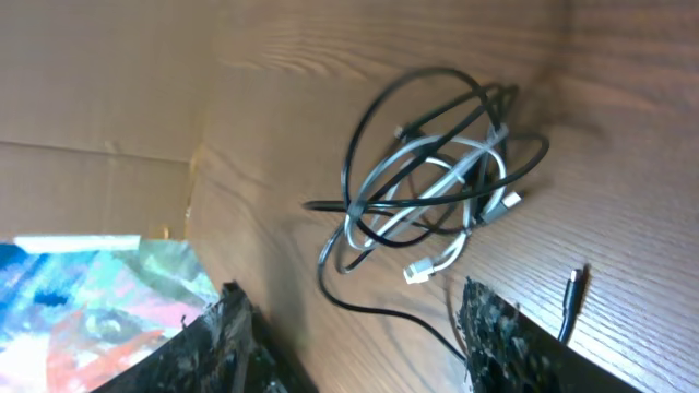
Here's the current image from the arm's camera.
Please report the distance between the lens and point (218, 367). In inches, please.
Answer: I'd say 3.3 inches.
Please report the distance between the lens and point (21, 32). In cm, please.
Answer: Looks like 65.7 centimeters.
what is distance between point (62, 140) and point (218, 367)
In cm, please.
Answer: I get 88.8 centimeters.
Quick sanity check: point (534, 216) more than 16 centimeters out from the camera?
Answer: yep
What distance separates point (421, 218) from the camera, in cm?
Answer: 32.7 centimeters.
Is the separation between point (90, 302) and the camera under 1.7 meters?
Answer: yep
